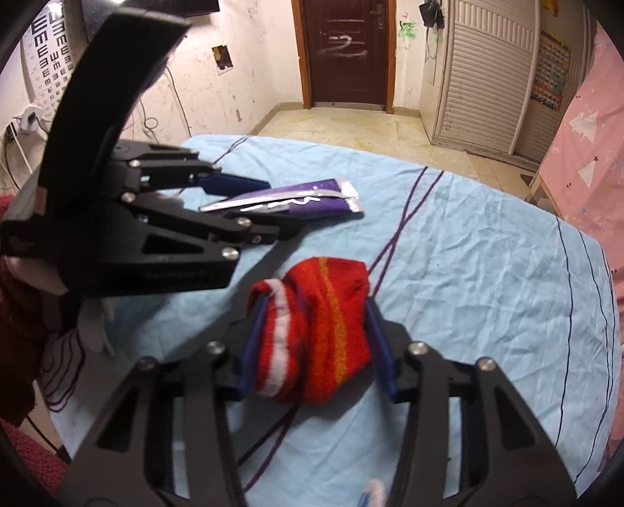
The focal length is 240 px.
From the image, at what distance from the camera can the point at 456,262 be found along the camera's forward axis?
0.466 feet

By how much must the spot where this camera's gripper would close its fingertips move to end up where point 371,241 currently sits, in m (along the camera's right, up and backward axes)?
(0.036, 0.040, -0.029)

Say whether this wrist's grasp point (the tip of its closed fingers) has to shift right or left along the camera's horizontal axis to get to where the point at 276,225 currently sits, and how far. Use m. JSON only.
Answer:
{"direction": "left", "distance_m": 0.027}

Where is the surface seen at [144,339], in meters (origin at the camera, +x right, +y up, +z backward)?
(-0.114, -0.062, -0.121)

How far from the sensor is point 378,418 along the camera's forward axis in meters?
0.09

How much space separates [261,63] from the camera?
1.68 meters

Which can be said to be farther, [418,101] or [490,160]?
[418,101]

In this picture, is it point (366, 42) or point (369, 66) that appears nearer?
point (366, 42)

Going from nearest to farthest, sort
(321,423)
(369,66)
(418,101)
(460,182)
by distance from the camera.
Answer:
(321,423) < (460,182) < (369,66) < (418,101)

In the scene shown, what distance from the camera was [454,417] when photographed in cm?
8.5

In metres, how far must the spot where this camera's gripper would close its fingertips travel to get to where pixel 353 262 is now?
0.03

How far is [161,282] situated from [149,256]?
1.3 cm

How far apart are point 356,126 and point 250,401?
2.12 m

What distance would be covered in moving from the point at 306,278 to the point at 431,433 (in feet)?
0.28

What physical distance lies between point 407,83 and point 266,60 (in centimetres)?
136.7

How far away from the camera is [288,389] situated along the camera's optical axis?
0.293 ft

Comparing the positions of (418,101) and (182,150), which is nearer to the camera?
(182,150)

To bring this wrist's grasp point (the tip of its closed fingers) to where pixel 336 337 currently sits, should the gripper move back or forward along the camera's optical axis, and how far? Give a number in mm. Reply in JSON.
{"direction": "back", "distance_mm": 28}

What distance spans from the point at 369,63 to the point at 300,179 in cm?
229.8

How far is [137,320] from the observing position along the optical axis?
12.9 centimetres

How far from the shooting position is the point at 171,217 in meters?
0.10

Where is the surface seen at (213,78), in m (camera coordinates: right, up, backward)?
(-0.667, 1.086, -1.180)

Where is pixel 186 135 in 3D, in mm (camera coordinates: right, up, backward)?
(-729, 622, -1108)

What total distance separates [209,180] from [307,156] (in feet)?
0.36

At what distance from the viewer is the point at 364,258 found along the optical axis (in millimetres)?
150

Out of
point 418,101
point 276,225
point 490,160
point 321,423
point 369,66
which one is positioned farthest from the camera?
point 418,101

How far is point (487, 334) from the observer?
0.360 feet
